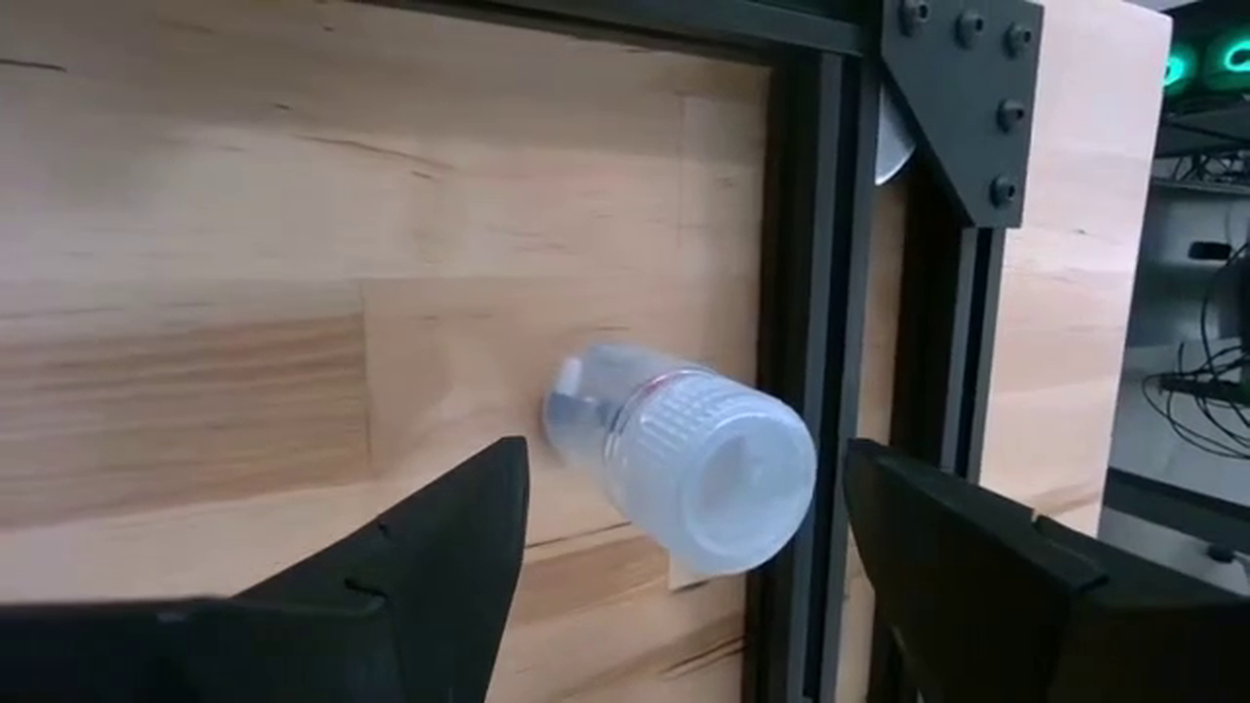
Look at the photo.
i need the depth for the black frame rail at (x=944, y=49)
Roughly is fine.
roughly 16 cm
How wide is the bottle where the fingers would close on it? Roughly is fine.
roughly 3 cm
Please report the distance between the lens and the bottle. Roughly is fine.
roughly 10 cm
